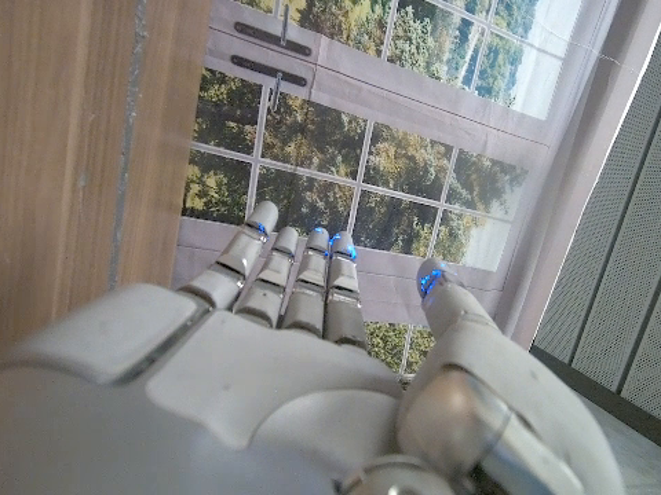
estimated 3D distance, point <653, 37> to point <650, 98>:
0.806 meters
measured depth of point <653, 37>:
0.634 meters
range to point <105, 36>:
0.229 meters
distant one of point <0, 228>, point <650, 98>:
point <650, 98>
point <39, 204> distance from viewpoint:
0.192 meters
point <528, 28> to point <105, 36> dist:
0.734 meters
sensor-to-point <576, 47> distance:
0.642 meters
